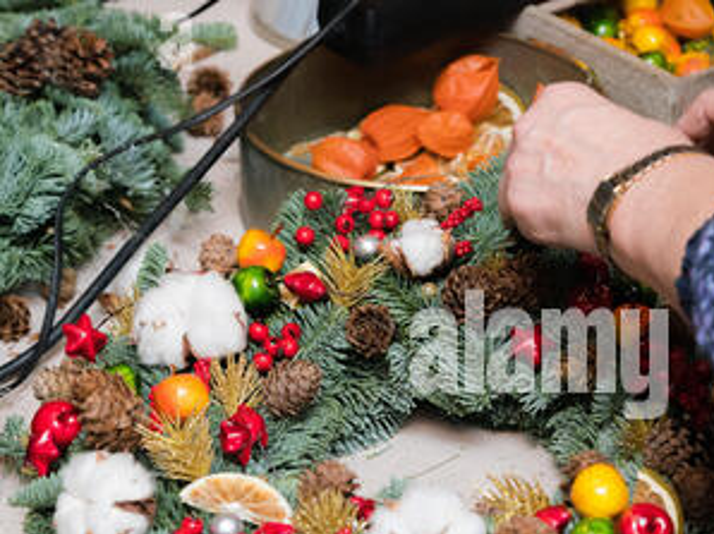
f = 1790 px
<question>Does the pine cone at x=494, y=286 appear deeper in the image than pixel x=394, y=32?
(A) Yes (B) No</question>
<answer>(B) No</answer>
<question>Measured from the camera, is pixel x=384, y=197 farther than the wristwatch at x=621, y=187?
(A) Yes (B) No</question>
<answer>(A) Yes</answer>
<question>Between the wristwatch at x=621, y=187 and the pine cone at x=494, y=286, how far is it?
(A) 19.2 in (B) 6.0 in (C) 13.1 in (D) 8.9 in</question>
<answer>(B) 6.0 in</answer>
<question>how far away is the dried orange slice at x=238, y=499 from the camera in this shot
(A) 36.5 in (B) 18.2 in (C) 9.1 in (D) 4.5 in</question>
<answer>(A) 36.5 in</answer>
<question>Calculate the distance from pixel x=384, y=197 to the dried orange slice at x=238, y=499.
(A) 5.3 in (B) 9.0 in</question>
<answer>(B) 9.0 in</answer>
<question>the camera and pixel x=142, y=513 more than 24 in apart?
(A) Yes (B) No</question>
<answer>(A) Yes</answer>
